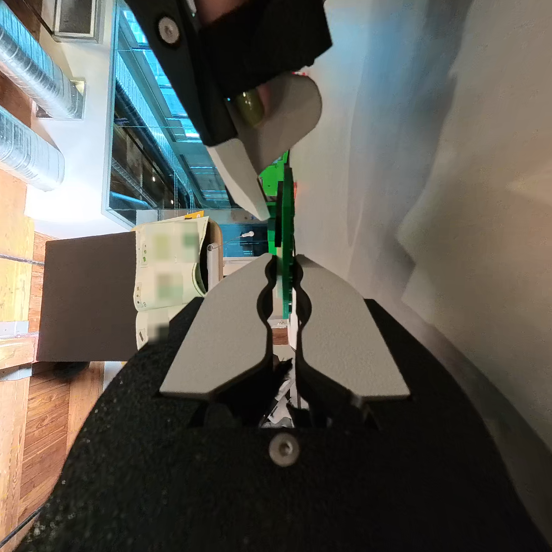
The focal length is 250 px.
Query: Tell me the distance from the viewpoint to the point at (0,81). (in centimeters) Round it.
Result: Its depth is about 274 centimeters.
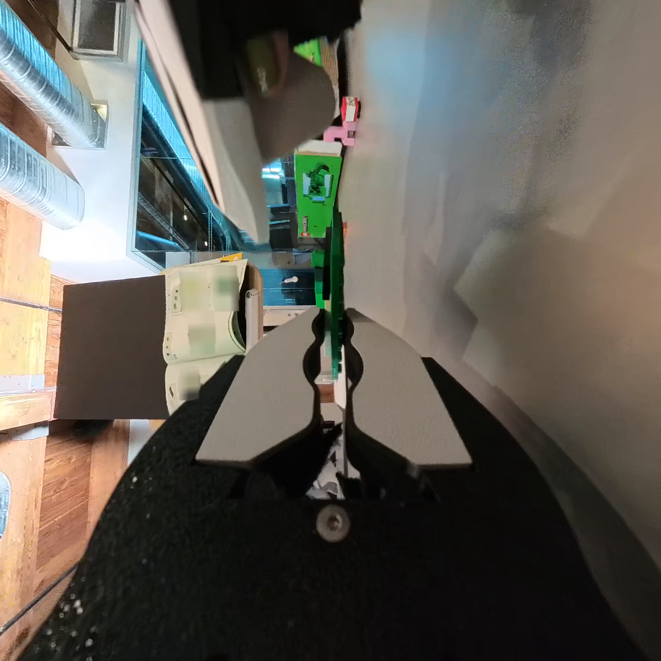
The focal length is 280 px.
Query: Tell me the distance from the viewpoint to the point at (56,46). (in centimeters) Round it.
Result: Its depth is about 276 centimeters.
